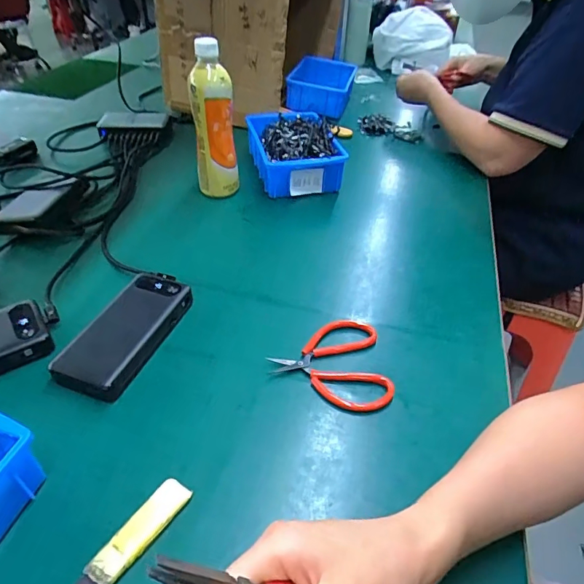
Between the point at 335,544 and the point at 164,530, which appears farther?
the point at 164,530

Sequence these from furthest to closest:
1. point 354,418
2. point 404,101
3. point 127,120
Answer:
point 404,101, point 127,120, point 354,418

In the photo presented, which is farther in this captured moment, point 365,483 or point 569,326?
point 569,326

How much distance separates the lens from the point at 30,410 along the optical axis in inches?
16.36

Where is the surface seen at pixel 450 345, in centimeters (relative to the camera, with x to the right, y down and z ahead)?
(17.2, 5.8, 47.6)

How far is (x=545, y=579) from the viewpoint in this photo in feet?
1.509

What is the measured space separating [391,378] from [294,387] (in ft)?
0.321

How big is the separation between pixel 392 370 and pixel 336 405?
72 millimetres

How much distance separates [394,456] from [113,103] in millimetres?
970

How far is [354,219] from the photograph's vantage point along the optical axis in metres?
0.675

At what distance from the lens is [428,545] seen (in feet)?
0.800

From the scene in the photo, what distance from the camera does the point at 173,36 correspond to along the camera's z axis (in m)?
0.881

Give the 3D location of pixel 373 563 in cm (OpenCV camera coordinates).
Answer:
(4.2, 13.9, 22.4)

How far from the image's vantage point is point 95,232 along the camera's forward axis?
0.623 m

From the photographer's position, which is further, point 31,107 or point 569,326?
point 31,107

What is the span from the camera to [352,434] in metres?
0.400

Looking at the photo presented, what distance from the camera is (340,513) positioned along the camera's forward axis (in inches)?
13.70

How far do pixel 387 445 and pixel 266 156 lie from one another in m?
0.489

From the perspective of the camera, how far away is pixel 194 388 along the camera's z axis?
0.433 m

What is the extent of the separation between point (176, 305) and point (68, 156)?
551mm

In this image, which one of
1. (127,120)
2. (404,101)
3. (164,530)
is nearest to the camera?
(164,530)

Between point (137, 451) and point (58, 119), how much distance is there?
35.95 inches

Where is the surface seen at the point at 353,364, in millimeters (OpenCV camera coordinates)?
(64, 75, 453)
